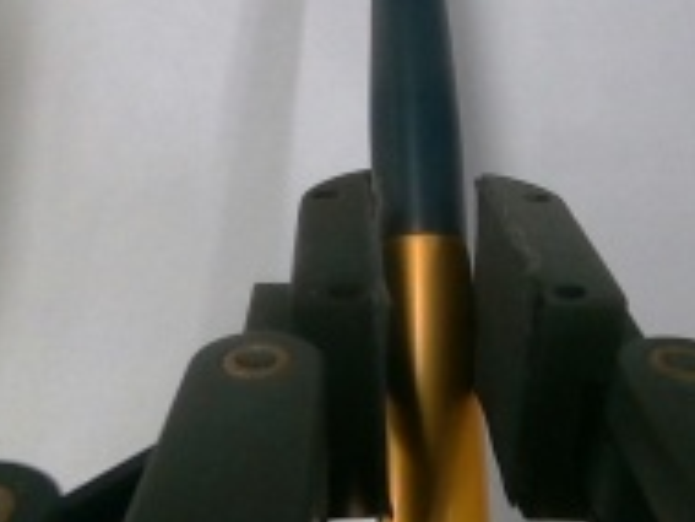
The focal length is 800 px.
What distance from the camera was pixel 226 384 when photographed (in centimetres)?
7.6

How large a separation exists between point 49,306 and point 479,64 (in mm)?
107

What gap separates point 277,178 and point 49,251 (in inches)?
2.06

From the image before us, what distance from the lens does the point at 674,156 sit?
0.558 ft

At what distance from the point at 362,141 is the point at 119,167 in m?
0.053

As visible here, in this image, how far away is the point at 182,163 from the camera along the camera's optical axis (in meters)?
0.177

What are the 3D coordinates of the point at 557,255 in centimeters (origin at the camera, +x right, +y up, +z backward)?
(2.4, 0.1, -8.9)

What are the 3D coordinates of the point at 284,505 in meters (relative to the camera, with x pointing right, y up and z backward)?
(-0.005, -0.019, -0.062)

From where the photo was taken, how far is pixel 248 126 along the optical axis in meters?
0.177

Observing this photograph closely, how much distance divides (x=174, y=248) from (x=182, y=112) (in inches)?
1.17

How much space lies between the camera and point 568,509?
0.088 metres

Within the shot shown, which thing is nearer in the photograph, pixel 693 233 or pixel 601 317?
pixel 601 317

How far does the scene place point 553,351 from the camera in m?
0.081

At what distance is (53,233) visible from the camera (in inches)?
6.98

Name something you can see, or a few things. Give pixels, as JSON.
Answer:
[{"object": "brush", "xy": [417, 82]}]

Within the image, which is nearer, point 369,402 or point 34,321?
point 369,402

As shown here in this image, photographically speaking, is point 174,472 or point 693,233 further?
point 693,233

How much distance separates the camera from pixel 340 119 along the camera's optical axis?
17.5cm
